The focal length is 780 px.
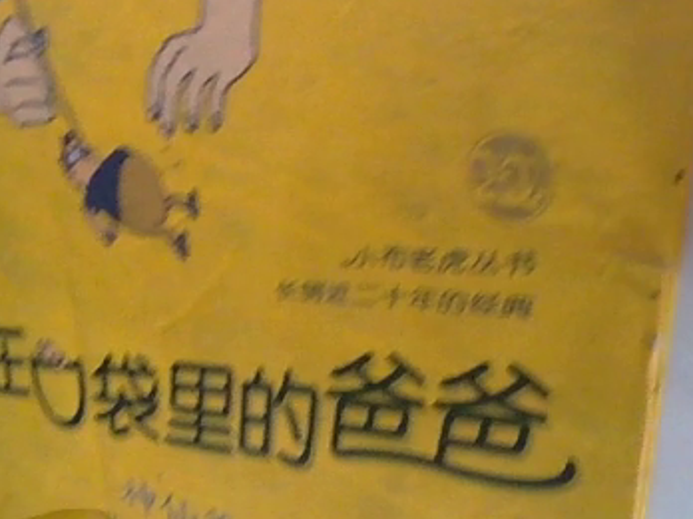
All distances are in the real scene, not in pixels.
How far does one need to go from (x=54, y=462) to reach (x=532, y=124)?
0.123 m

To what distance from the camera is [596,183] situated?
89 millimetres

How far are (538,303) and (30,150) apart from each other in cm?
8.8

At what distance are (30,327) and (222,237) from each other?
0.053 metres

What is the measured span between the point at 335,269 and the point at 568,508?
1.87 inches

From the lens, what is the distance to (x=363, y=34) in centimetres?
9.7

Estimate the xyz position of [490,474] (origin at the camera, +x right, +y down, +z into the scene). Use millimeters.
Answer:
(21, 31, 112)

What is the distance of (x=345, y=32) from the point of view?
98 mm

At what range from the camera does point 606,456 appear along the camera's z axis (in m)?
0.102

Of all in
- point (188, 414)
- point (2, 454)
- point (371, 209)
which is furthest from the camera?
point (2, 454)

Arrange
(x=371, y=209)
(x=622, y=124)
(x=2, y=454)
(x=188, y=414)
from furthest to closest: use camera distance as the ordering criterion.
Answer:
(x=2, y=454) → (x=188, y=414) → (x=371, y=209) → (x=622, y=124)

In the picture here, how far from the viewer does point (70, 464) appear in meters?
0.161

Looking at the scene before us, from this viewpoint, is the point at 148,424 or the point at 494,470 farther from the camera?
the point at 148,424

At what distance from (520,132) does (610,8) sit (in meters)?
0.017

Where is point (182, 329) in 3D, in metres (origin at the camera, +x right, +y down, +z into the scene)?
(-0.027, 0.012, 0.132)

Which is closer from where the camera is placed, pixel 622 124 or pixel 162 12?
pixel 622 124

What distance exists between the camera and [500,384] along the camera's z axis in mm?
105

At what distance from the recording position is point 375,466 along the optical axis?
0.122m

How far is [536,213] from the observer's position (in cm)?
9.4

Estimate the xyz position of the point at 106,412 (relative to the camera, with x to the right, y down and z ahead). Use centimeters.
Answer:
(-4.4, 2.9, 14.9)

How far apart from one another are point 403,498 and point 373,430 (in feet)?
0.040

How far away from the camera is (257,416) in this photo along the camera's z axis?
130 millimetres

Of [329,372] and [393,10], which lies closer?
[393,10]
